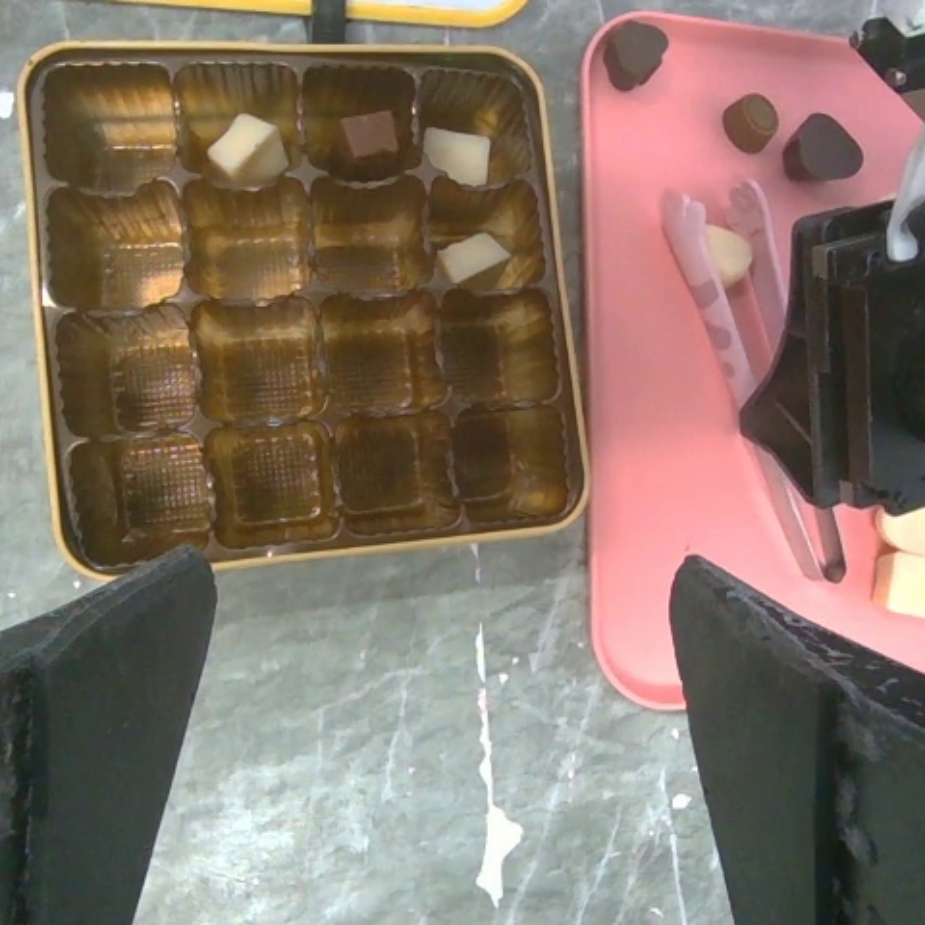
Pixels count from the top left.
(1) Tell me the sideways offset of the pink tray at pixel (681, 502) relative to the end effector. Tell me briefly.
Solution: Something like 97 mm to the right.
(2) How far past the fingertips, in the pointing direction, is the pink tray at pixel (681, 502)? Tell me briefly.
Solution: Estimated 140 mm.
